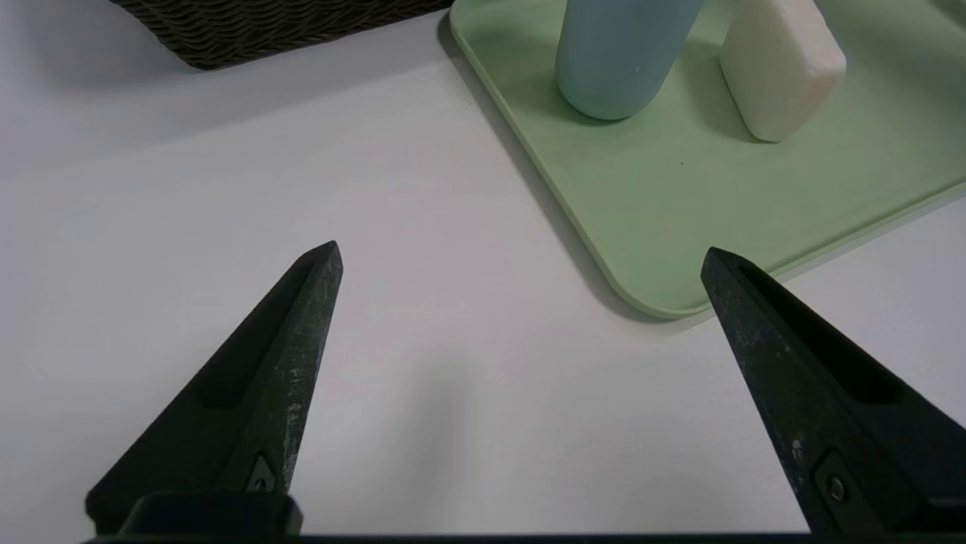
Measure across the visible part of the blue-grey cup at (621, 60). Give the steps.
Real size ≈ 6.6 cm
Edges: (556, 60), (674, 60)
Size in the image = 674 − 556 = 118 px
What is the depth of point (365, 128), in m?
0.294
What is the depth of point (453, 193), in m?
0.276
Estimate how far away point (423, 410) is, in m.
0.221
